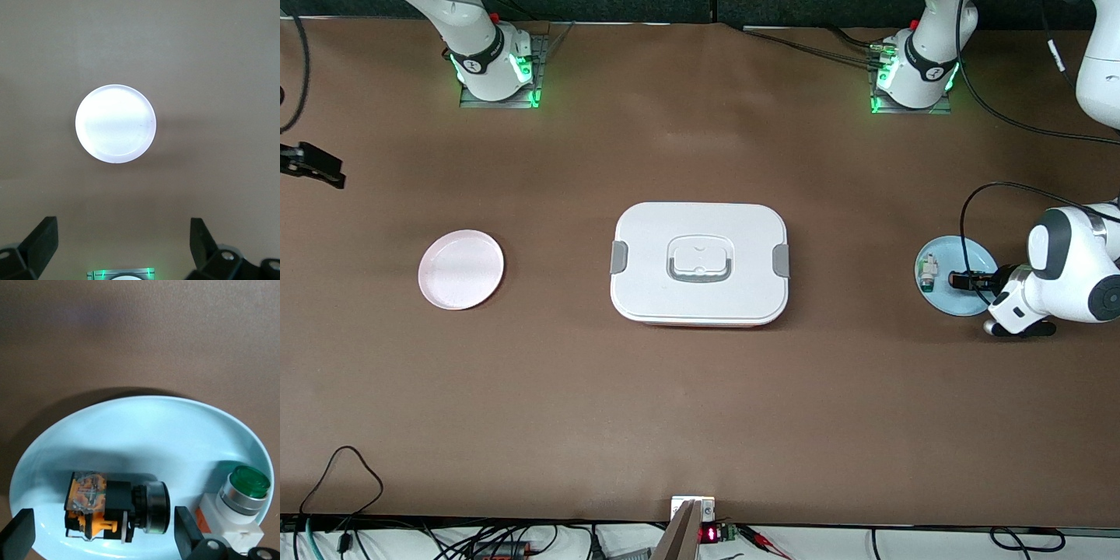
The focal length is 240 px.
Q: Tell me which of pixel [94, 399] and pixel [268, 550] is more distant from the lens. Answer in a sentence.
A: Between pixel [94, 399] and pixel [268, 550], the one lying at greater depth is pixel [94, 399].
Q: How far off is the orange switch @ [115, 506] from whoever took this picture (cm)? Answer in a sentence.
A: The camera sees the orange switch @ [115, 506] at a depth of 14.7 centimeters.
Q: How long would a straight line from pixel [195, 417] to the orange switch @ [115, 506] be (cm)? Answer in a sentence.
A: The direct distance between pixel [195, 417] and the orange switch @ [115, 506] works out to 7.5 centimeters.
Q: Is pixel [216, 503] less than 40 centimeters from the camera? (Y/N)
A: Y.
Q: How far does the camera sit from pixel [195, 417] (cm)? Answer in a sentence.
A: Measured from the camera, pixel [195, 417] is 15.4 centimeters away.
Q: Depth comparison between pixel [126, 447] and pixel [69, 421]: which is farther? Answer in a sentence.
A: Between pixel [126, 447] and pixel [69, 421], the one lying at greater depth is pixel [126, 447].
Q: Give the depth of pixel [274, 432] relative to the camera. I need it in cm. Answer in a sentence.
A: The distance from the camera to pixel [274, 432] comes out to 17.2 centimeters.
